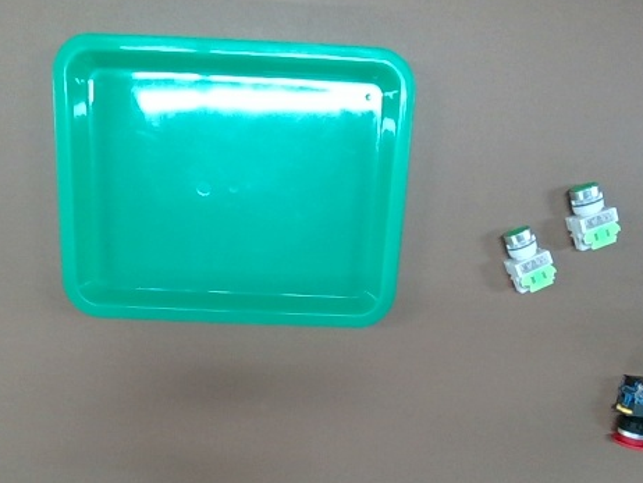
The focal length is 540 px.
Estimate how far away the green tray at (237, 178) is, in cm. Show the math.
Real size ≈ 33.2 cm
Edges: (57, 174), (405, 188)
Size in pixels = √((405 - 57)² + (188 - 174)²) = 348 px
Depth = focal length × real size / size in pixels = 540 × 33.2 / 348 = 51.5 cm
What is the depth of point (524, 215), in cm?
55.4
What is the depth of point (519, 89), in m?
0.523
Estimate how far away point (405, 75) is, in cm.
49.2
